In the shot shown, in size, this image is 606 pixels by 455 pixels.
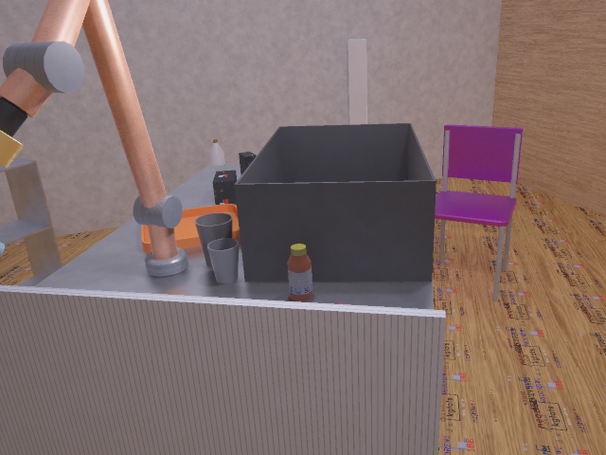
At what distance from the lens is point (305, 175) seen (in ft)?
5.404

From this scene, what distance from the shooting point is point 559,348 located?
2.319 m

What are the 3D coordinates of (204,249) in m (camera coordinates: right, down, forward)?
(-0.225, 0.051, 1.197)

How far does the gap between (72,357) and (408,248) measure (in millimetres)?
660

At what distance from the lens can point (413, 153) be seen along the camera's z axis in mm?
1427

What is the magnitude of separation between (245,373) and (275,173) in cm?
74.3

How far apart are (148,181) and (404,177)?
82.4cm

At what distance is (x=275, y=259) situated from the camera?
1.103 meters

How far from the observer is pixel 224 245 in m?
1.153

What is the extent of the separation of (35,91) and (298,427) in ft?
2.157

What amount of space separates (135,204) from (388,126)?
0.789 metres

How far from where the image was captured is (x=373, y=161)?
1606mm

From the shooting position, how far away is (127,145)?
41.61 inches

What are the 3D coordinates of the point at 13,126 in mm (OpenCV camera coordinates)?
(-404, -141, 746)

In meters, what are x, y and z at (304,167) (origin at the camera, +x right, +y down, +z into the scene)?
(0.005, -0.189, 1.637)

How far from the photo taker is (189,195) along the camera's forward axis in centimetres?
172.6

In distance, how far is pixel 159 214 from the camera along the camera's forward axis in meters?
1.122

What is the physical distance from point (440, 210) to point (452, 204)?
0.420 feet
